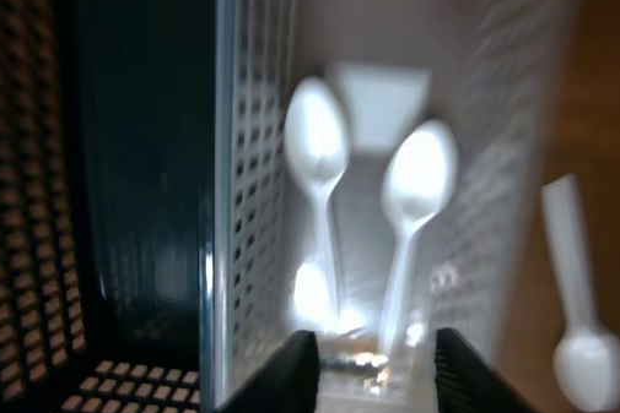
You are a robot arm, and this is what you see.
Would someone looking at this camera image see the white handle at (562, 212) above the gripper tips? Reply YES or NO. YES
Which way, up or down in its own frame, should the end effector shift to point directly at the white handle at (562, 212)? Down
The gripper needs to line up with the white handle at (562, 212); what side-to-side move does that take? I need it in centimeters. Right by 12.3 centimeters
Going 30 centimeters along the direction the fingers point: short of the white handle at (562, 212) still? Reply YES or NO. NO
